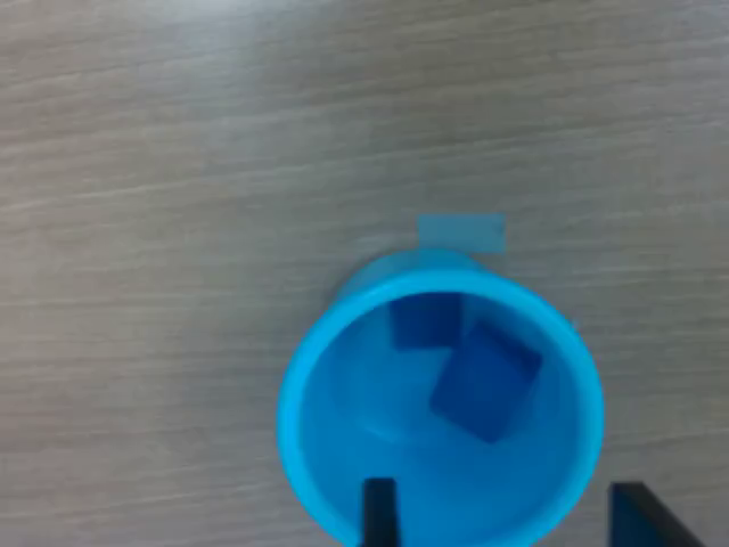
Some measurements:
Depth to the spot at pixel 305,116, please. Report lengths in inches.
10.3 in

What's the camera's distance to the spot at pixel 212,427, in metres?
0.294 m

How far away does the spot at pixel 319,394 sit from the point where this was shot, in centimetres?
24.9 cm

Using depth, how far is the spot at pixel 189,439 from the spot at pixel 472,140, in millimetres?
169 mm

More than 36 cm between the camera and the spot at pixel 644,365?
no

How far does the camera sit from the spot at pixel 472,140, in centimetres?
26.3 cm

